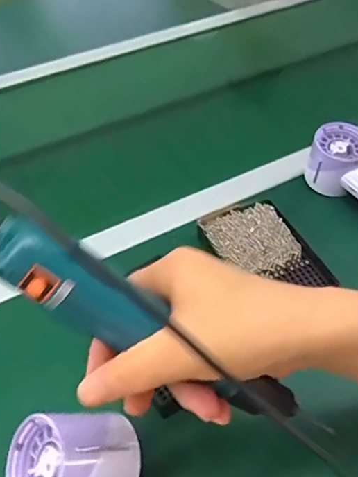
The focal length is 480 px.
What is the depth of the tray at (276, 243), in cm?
49.3
